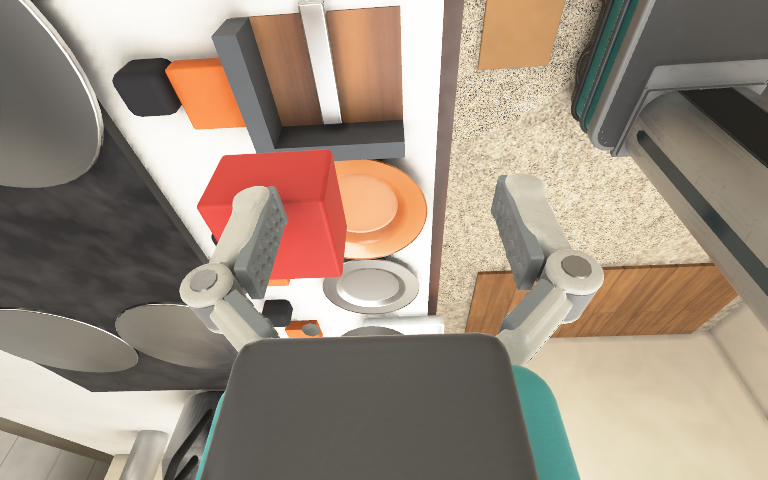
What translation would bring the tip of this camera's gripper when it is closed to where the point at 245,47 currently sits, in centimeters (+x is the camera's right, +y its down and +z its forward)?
(-9.5, -11.6, 12.3)

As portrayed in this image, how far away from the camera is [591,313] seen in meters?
2.323

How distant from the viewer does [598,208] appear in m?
1.660

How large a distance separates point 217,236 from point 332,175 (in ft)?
0.178

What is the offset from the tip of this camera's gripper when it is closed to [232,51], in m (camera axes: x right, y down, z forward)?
(-0.101, -0.110, 0.116)

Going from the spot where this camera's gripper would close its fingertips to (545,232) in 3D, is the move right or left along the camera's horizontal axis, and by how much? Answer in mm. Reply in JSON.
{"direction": "right", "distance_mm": 41}

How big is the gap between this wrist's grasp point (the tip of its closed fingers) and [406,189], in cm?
23.0

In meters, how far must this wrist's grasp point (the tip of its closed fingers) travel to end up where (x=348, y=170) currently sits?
0.219

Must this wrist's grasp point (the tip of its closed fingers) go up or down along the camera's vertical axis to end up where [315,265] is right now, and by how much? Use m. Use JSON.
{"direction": "down", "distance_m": 0.026}

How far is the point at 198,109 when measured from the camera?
11.19 inches

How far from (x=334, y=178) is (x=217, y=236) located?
55 mm

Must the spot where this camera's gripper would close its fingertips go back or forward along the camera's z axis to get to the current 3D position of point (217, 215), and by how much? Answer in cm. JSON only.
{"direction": "forward", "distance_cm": 2.0}

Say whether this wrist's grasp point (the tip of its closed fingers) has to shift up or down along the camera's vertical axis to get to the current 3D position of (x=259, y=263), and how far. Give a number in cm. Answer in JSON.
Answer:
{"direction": "down", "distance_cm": 2.1}

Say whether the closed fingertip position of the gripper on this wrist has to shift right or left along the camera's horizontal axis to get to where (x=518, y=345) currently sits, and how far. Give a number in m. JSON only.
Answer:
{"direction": "right", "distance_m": 0.028}

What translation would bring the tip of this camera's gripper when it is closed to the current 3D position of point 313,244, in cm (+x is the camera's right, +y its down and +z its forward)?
(-3.1, 1.6, 3.3)

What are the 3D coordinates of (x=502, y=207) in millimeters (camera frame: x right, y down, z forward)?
(36, -10, 108)

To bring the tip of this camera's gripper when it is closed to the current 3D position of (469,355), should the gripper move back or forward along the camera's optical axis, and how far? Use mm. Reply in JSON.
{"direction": "back", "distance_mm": 81}

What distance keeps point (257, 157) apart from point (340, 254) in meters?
0.056

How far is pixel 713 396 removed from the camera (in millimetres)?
2254

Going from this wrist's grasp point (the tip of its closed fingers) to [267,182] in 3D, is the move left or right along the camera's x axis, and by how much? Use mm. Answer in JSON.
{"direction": "left", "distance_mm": 48}
